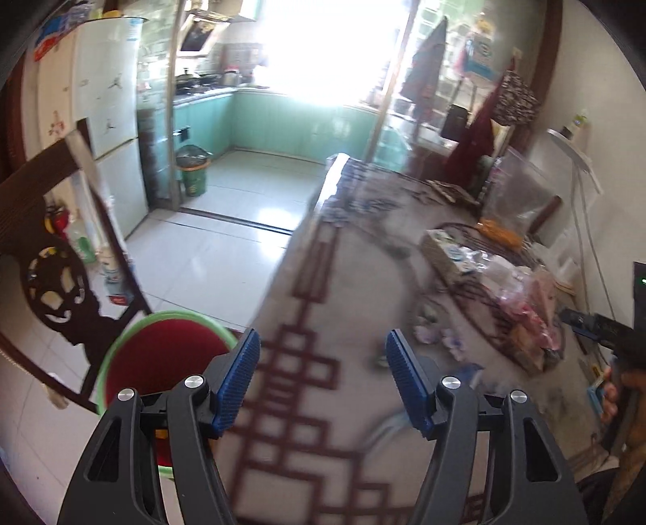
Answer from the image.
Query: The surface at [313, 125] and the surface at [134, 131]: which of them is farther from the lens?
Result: surface at [313, 125]
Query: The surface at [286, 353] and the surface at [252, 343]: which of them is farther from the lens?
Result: surface at [286, 353]
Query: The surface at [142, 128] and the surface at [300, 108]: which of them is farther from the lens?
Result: surface at [300, 108]
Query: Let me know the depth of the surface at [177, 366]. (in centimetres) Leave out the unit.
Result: 35.6
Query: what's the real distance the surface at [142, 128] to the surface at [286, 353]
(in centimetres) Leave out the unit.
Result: 181.9
